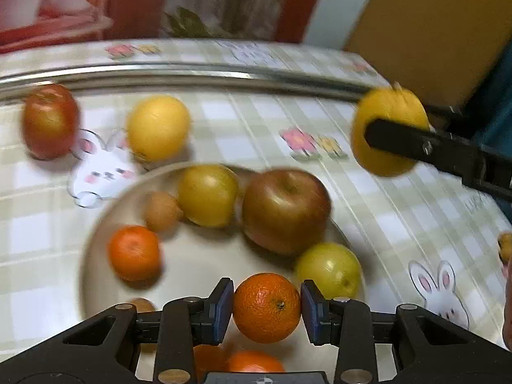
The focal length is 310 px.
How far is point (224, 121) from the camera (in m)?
0.323
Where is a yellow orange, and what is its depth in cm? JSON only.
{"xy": [393, 105], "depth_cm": 16.2}
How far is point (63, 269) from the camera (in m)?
0.179
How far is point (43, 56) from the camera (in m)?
0.305
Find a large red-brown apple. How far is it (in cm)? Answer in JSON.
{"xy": [286, 211], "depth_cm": 19.7}
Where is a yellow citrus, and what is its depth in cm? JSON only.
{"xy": [158, 128], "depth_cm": 22.5}
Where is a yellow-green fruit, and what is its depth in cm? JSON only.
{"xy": [207, 194], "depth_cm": 20.4}
